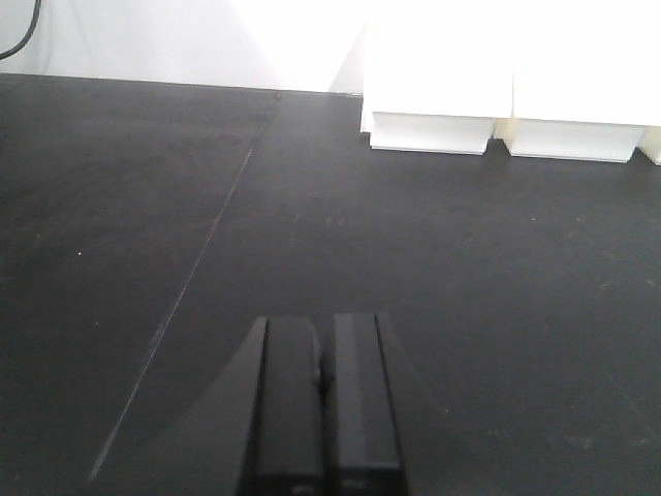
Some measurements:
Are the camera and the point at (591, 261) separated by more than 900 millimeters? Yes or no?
no
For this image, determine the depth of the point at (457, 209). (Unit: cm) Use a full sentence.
Seen from the camera, the point at (457, 209) lies at a depth of 47.4 centimeters.
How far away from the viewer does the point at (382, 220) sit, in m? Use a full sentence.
In camera coordinates, the point at (382, 220) has a depth of 0.451 meters.
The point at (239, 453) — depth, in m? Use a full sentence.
Seen from the camera, the point at (239, 453) lies at a depth of 0.069 meters.
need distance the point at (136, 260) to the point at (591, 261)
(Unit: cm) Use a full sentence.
The distance of the point at (136, 260) from the point at (591, 261) is about 35.6 centimeters.
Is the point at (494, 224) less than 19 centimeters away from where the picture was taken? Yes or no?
no
